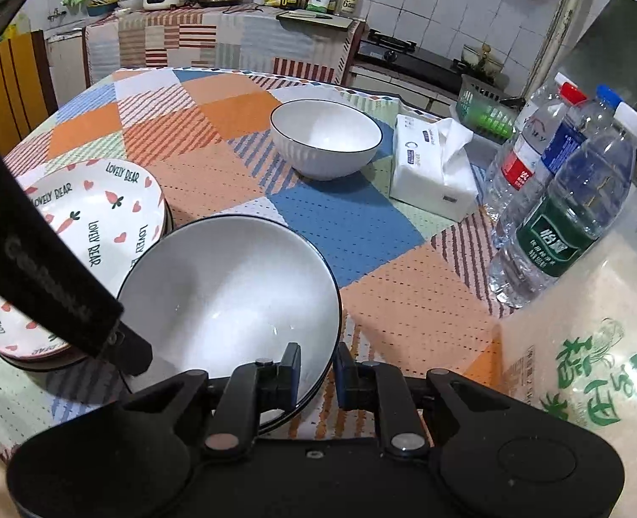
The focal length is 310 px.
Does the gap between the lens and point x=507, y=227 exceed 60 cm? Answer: nope
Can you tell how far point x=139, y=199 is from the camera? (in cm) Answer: about 24.0 cm
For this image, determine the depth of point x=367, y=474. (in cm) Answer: about 4.7 cm
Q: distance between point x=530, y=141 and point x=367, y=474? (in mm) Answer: about 374 mm
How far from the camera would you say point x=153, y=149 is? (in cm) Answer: about 34.3 cm
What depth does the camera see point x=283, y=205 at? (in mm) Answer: about 312 mm
